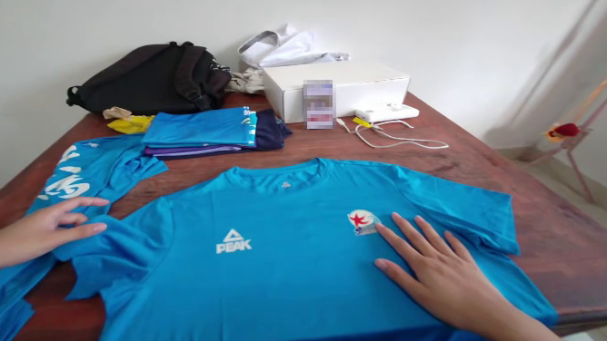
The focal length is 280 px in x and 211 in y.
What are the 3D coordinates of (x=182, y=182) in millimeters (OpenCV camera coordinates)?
(-235, 30, 537)

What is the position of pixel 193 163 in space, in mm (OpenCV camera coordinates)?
(-235, -20, 582)

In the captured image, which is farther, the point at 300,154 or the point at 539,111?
the point at 539,111

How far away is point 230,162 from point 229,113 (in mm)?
180

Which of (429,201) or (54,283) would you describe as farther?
(429,201)

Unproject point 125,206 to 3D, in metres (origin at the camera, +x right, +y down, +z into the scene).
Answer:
(-0.311, 0.082, 0.487)

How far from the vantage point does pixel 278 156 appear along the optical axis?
599 mm

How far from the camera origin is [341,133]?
2.234 feet

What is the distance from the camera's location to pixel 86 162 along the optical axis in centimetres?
55.9

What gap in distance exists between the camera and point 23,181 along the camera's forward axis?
534 millimetres

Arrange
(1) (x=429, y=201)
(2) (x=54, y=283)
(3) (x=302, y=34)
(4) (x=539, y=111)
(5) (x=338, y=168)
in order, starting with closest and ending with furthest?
(2) (x=54, y=283), (1) (x=429, y=201), (5) (x=338, y=168), (3) (x=302, y=34), (4) (x=539, y=111)

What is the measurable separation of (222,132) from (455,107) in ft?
3.85

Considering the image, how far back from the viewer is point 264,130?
657 mm

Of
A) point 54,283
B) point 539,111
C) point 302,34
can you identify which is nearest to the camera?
point 54,283

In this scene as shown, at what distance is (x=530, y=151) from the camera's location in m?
1.81

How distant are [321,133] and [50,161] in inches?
24.54

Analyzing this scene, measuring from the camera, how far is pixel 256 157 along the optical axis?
59.2cm

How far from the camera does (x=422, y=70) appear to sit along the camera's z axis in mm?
1159

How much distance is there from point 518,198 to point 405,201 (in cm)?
19.6

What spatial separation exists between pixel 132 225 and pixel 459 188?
0.56 meters

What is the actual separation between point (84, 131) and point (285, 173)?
57.9cm

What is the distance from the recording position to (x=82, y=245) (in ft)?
1.30

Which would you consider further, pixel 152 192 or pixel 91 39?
pixel 91 39
